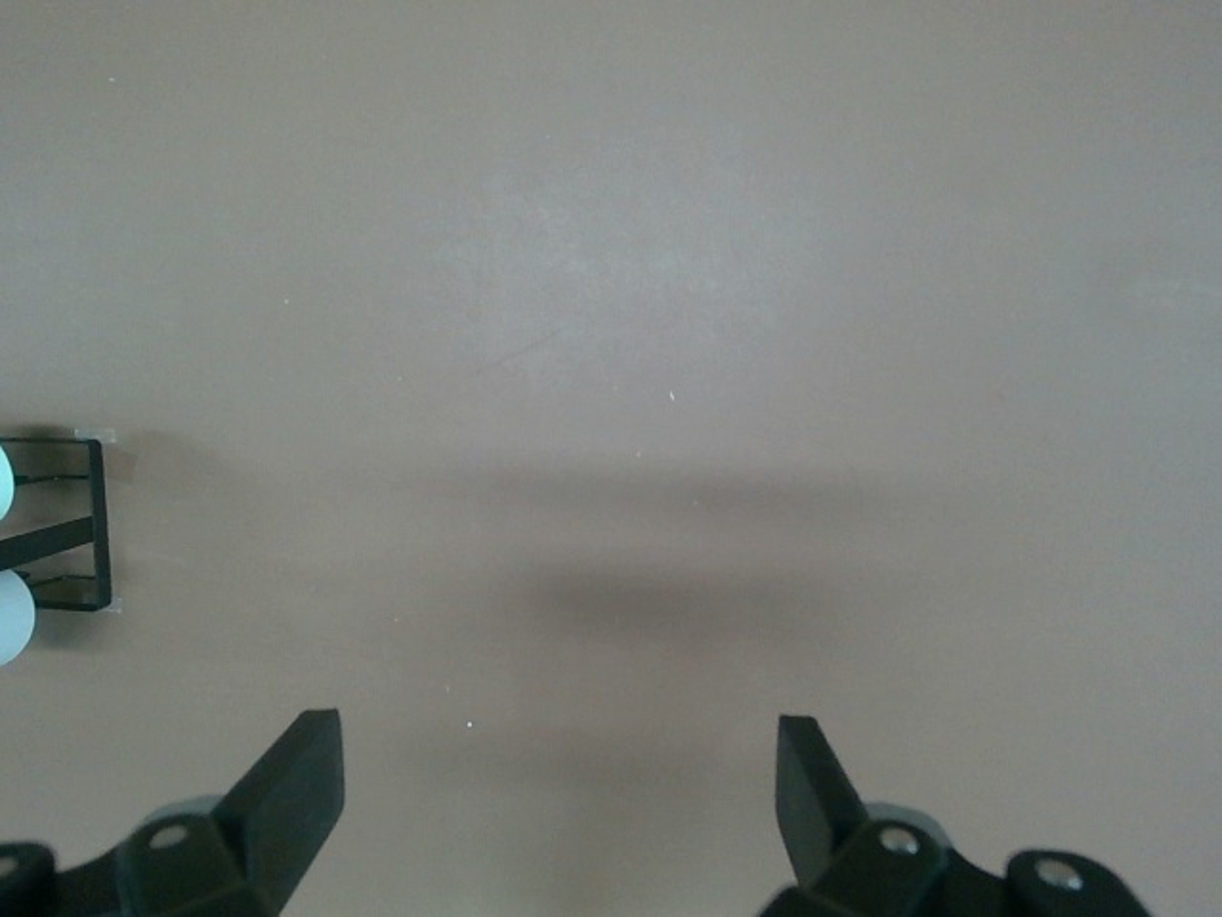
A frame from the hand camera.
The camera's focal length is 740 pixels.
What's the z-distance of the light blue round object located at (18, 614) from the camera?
0.485m

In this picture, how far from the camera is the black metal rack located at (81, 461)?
0.550m

